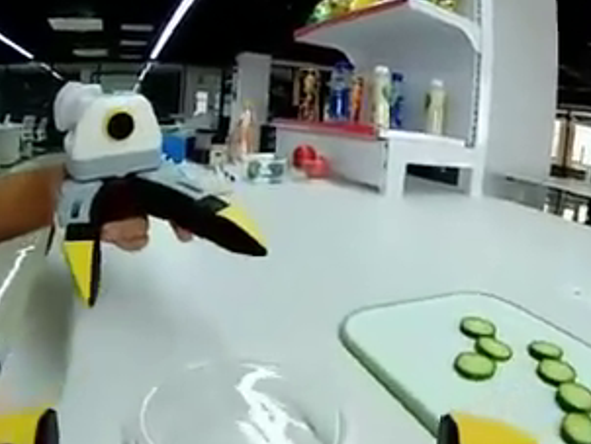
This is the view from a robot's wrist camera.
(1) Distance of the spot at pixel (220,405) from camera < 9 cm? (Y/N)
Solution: N
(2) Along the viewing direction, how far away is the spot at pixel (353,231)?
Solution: That's 64.8 cm.
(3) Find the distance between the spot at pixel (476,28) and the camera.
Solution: 106.5 cm.
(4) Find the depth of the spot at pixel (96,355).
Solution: The camera is 24.9 cm from the spot at pixel (96,355).
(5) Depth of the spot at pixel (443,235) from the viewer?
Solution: Its depth is about 66.8 cm.
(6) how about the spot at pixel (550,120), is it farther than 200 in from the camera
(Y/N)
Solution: N
